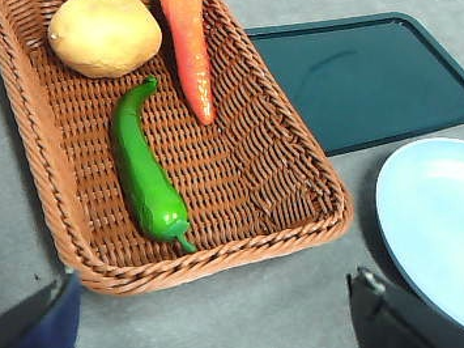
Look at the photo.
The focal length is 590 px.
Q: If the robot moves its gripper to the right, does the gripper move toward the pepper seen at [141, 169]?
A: No
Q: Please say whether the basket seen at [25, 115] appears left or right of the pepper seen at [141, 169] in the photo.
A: Left
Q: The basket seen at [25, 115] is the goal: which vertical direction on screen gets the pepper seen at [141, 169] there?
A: Up
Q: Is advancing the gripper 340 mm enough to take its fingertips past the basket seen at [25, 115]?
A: Yes
